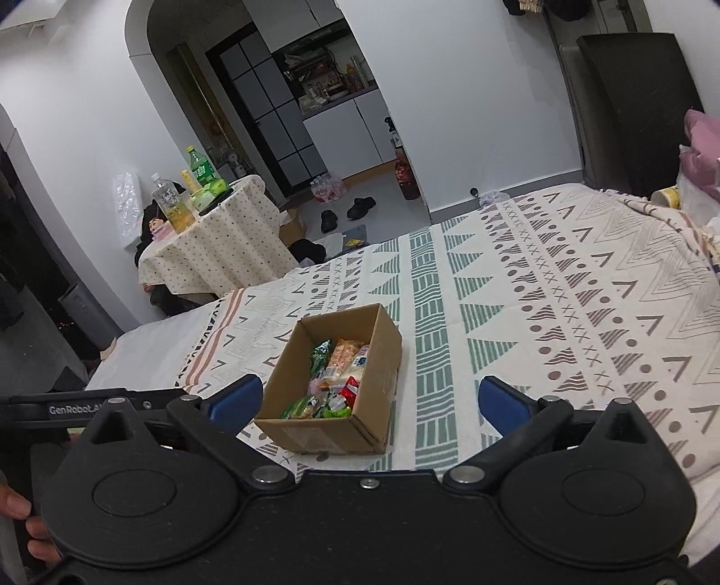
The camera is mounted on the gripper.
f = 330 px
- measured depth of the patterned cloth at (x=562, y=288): 47.9 centimetres
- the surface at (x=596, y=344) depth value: 37.3 centimetres
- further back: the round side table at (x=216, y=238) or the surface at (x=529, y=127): the surface at (x=529, y=127)
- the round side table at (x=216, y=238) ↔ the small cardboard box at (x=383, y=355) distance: 83.6 centimetres
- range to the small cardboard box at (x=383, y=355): 44.7 centimetres
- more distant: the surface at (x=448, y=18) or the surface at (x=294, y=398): the surface at (x=448, y=18)
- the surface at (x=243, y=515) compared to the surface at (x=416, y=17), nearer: the surface at (x=243, y=515)
